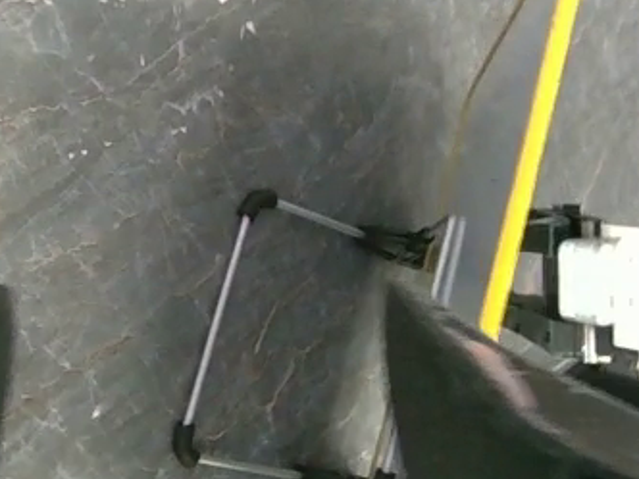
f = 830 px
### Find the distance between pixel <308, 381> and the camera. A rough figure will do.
53 centimetres.

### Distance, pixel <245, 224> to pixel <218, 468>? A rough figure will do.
14 centimetres.

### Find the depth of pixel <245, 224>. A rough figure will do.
47 centimetres.

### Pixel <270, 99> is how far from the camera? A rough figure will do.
47 centimetres.

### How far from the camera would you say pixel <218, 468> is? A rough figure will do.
48 centimetres.

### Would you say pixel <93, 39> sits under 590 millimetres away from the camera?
Yes.

